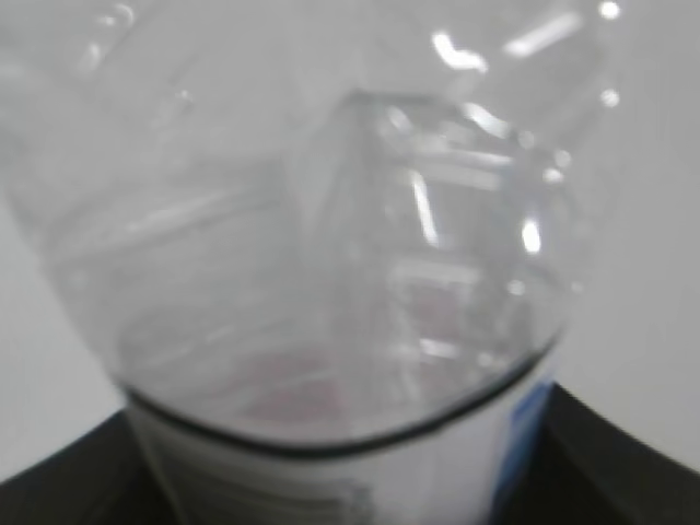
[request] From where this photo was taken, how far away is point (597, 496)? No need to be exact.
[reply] Around 6 cm.
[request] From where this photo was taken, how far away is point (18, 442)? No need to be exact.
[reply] Around 21 cm.
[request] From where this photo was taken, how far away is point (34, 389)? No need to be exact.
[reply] Around 22 cm.
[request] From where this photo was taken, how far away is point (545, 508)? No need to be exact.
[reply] Around 8 cm.
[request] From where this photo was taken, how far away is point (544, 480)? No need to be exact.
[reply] Around 8 cm.
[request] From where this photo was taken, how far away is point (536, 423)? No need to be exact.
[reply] Around 8 cm.
